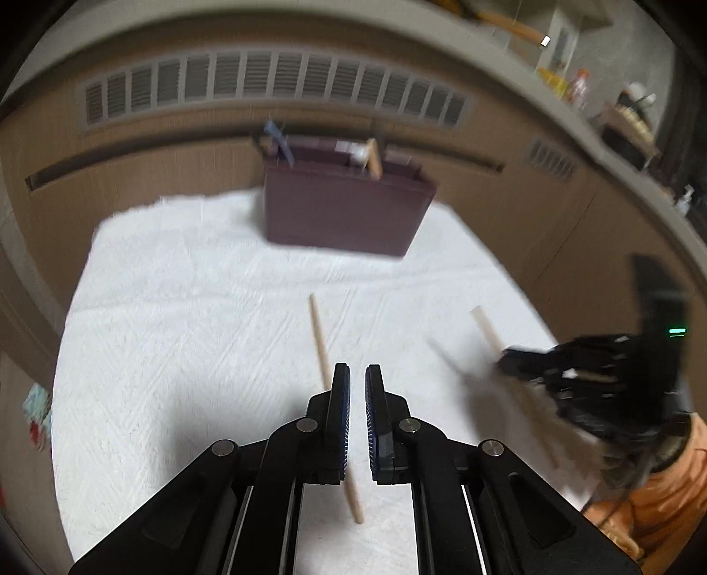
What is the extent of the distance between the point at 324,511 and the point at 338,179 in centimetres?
27.8

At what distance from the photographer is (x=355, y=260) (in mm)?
316

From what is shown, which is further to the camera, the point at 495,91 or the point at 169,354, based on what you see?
the point at 495,91

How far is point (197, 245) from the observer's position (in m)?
0.27

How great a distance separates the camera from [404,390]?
220 mm

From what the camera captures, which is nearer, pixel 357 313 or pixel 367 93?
pixel 357 313

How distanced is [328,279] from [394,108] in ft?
0.87

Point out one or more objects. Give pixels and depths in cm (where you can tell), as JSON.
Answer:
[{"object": "white towel", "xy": [199, 310], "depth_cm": 22.2}, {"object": "wooden chopstick", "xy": [321, 340], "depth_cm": 23.5}, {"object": "orange sleeve", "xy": [653, 500]}, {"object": "purple caddy", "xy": [344, 212], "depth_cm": 27.6}]

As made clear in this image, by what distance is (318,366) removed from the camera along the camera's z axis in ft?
0.71

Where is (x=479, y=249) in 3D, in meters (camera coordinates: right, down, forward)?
(0.204, -0.080, 0.406)

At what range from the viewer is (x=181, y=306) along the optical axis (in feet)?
0.72

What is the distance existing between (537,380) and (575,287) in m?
0.76

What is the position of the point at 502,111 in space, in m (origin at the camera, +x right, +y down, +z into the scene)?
(0.265, -0.335, 0.346)

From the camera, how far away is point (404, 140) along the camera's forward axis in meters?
0.36

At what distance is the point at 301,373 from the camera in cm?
21.0

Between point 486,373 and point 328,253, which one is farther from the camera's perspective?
point 328,253

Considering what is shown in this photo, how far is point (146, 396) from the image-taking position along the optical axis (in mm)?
158

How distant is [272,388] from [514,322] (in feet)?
0.98
